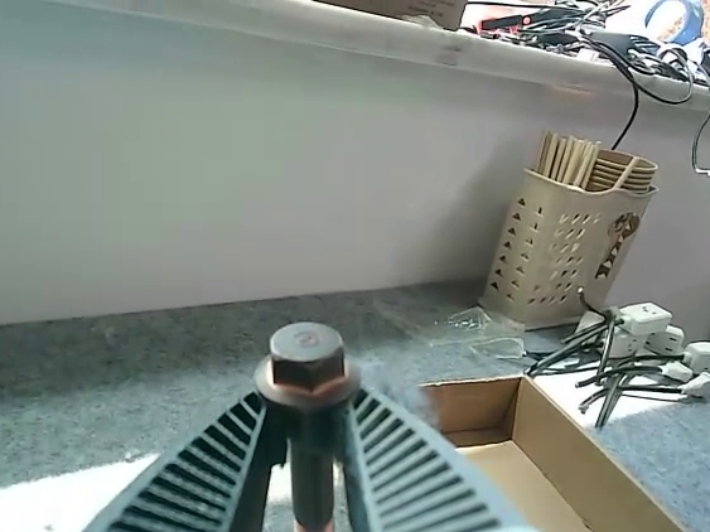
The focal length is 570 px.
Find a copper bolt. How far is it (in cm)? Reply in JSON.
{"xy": [309, 435], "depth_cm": 11.6}
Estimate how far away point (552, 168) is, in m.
0.613
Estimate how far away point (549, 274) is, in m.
0.597
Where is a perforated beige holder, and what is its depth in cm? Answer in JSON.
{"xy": [558, 240], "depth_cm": 57.7}
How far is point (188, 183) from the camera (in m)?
0.472
